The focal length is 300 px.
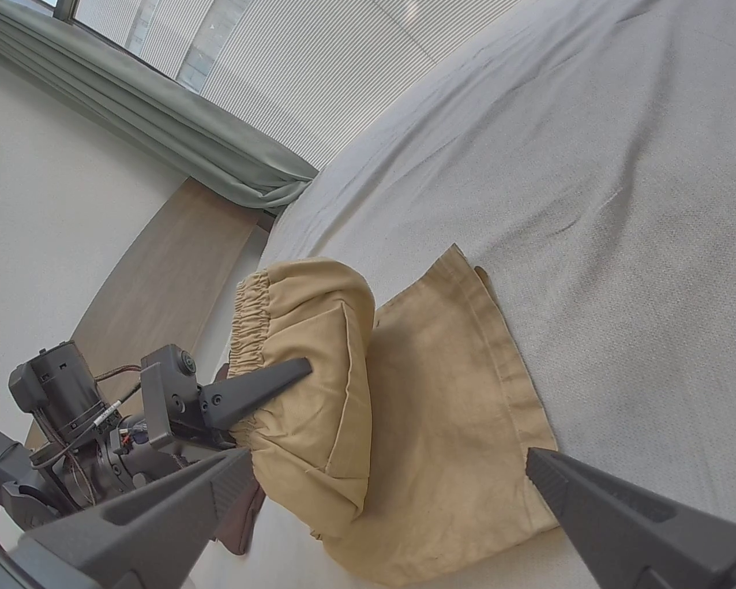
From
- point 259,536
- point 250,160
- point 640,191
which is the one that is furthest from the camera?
point 250,160

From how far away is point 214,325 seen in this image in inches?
42.55

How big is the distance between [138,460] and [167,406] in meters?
0.055

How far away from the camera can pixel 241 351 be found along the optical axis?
0.201m

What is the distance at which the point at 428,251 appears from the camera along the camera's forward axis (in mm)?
355

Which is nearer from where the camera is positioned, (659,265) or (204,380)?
(659,265)

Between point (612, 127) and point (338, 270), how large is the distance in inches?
11.60

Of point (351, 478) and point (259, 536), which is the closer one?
point (351, 478)

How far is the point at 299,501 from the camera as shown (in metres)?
0.160

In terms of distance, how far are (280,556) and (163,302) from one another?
3.143 ft

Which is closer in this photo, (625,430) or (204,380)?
(625,430)

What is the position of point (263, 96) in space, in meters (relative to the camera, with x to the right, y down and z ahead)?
(-0.465, -0.861, 1.134)

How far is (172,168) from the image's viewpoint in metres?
1.223

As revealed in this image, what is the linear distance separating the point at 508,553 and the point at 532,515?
0.030 meters

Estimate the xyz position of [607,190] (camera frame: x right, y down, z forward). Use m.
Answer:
(0.196, -0.087, 0.195)

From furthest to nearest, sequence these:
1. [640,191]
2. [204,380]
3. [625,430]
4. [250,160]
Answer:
[250,160] > [204,380] > [640,191] > [625,430]

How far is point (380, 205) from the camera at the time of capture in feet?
1.748

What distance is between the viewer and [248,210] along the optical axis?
1373 millimetres

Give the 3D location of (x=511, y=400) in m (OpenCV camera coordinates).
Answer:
(0.099, 0.073, 0.187)

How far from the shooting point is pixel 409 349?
0.278 m

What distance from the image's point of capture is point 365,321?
0.242 m

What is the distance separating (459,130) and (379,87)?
85.2cm

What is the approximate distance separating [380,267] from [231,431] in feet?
0.984
